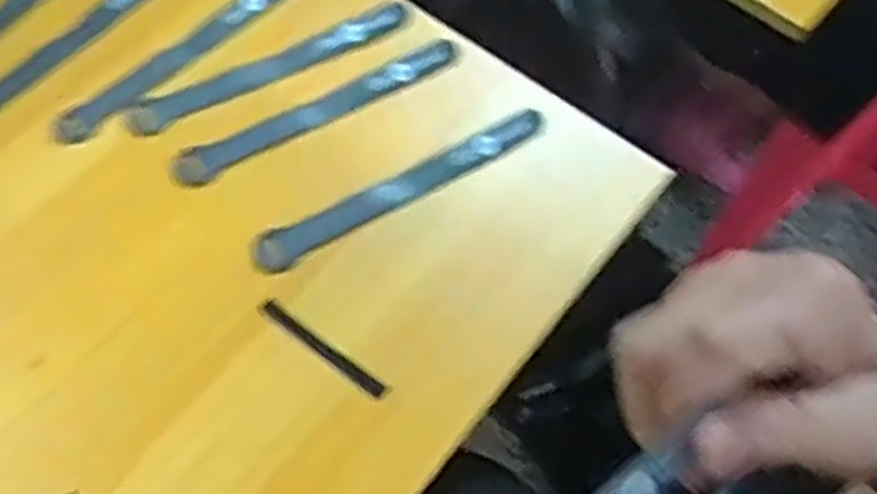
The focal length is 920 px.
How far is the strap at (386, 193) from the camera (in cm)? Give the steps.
Opposite edges: (254, 263), (542, 118)
Physical size ≈ 19.3 cm
Size in pixels = √((542 - 254)² + (263 - 118)²) = 322 px
Depth = focal length · physical size / size in pixels = 920 · 19.3 / 322 = 55.1 cm
